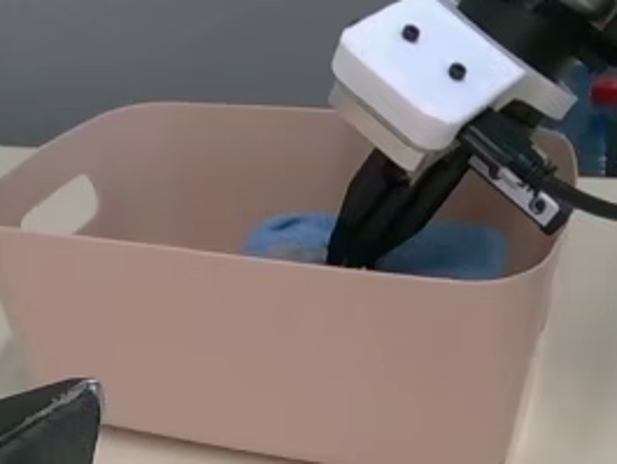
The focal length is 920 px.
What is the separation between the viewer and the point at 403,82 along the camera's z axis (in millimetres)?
283

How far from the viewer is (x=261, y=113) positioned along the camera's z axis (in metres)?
0.47

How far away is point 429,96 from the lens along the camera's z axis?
28.2cm

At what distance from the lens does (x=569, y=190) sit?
0.29 meters

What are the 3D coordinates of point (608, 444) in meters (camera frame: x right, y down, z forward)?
(0.120, 0.085, 0.359)

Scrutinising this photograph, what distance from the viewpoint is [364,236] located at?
359mm

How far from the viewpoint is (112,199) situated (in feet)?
1.58

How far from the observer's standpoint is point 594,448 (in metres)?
0.36

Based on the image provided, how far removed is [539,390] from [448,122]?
0.17 metres

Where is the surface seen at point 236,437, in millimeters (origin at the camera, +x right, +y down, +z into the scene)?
(-29, 81, 359)

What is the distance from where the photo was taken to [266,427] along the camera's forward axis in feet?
1.15

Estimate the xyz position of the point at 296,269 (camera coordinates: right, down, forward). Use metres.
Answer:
(-0.004, 0.013, 0.310)

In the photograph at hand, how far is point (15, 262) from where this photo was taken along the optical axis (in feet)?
1.17

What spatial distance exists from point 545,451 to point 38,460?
0.31m
